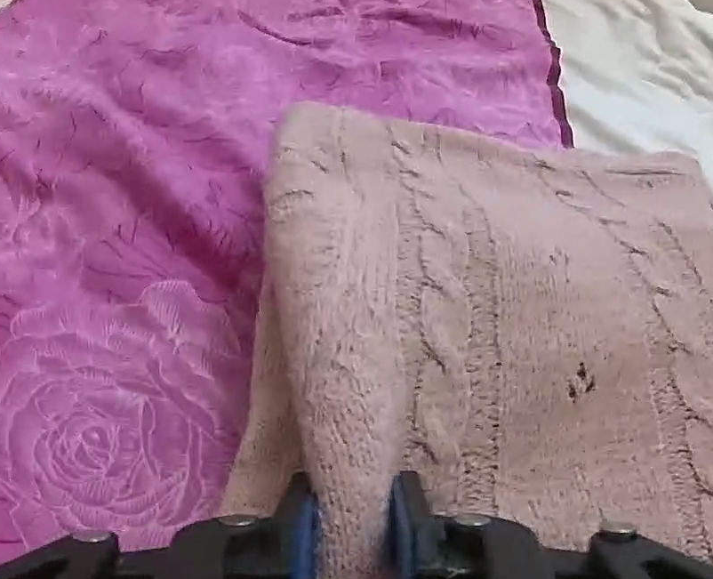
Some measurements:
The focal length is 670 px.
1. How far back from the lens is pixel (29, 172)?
27.1 centimeters
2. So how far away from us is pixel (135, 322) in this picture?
22.5 centimeters
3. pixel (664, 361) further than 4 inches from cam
yes
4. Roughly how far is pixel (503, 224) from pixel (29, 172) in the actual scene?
20.5 centimeters
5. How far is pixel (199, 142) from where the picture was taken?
30.6 centimeters
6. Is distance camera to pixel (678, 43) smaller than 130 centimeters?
yes
